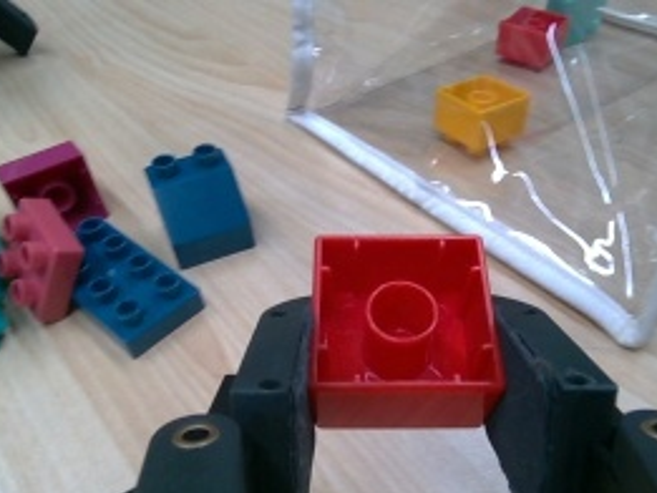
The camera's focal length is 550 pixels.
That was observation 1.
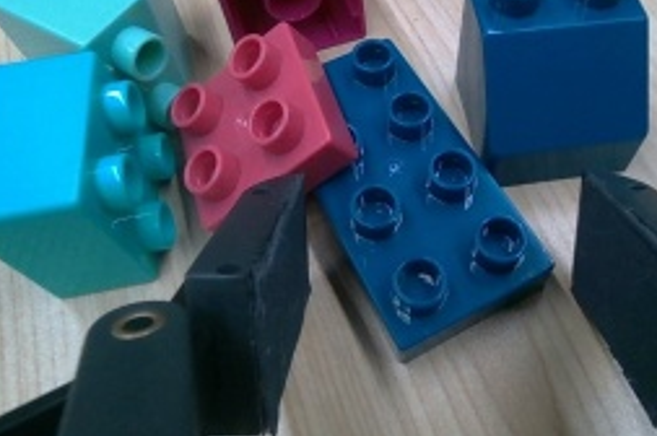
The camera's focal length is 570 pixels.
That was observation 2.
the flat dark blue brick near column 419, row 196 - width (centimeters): 2.8
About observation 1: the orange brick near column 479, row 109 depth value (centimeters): 24.9
